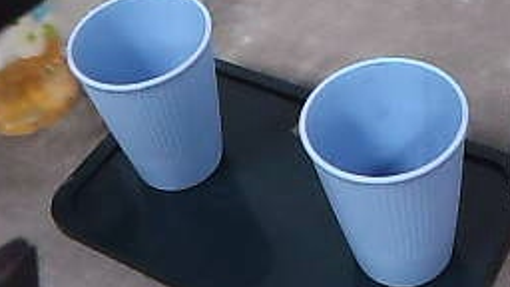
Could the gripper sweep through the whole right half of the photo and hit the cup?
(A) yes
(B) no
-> A
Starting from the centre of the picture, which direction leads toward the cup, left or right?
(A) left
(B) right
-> B
